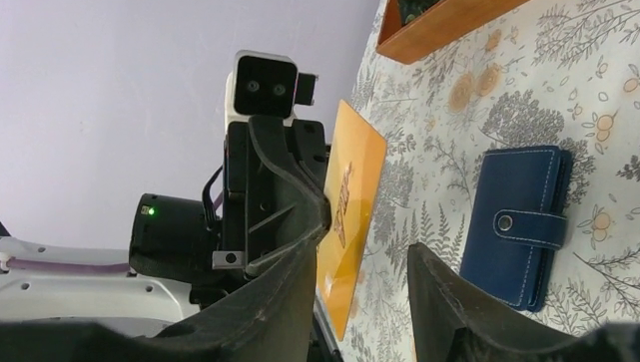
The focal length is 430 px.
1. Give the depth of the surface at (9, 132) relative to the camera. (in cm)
Approximately 72.0cm.
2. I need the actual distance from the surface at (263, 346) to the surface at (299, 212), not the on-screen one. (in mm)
Approximately 140mm.
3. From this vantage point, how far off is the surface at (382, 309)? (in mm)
Approximately 451mm.
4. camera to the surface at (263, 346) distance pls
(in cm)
Approximately 7.3cm.
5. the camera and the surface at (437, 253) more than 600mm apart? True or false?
False.
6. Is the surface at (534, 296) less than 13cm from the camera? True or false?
False.
